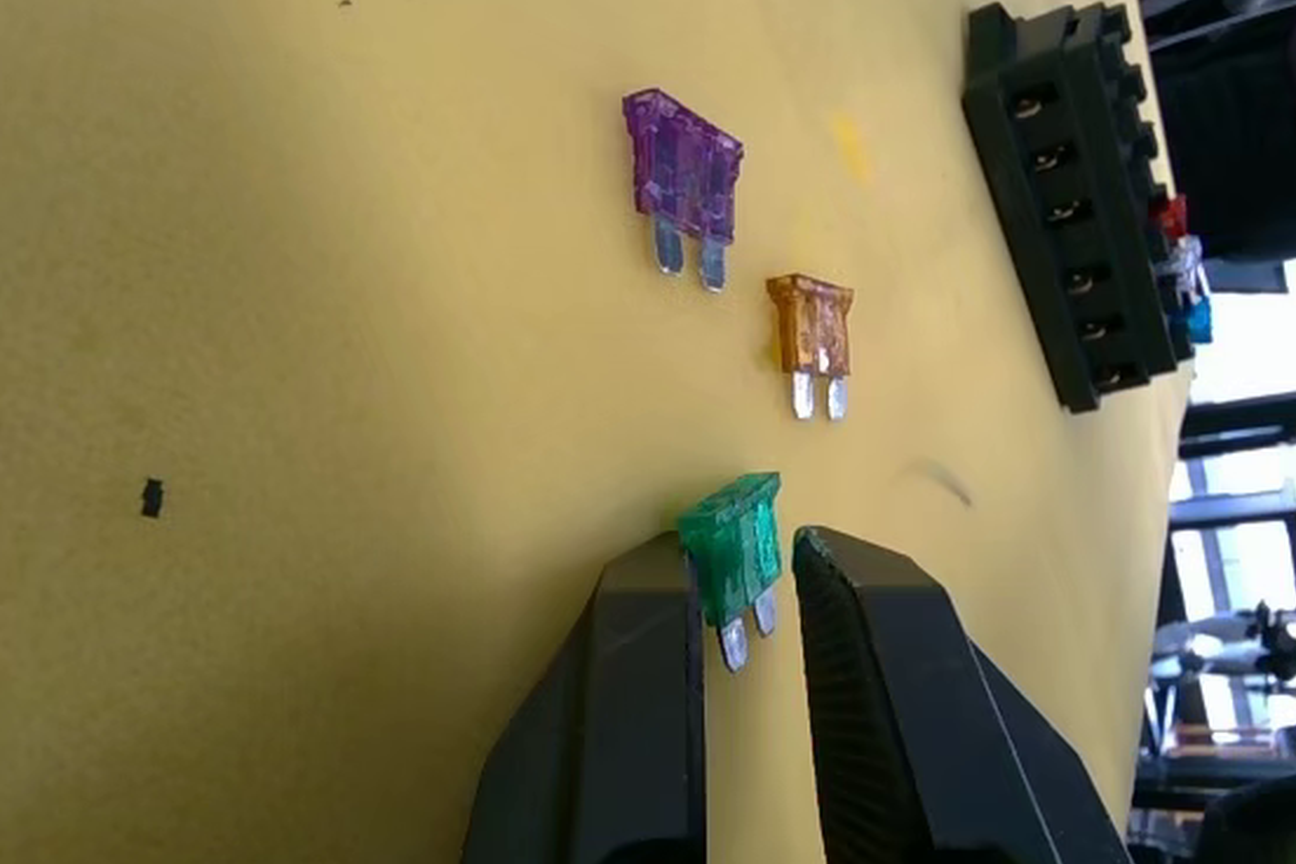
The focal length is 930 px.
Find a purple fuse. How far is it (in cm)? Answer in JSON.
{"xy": [686, 163], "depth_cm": 11.1}
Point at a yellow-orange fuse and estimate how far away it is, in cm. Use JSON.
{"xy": [811, 327], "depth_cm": 13.5}
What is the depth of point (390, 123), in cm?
8.2
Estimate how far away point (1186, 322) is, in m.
0.248
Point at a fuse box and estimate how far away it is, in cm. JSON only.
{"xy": [1071, 212], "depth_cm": 23.0}
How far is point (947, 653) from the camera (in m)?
0.071
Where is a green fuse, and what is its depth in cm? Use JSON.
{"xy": [733, 548], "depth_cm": 9.8}
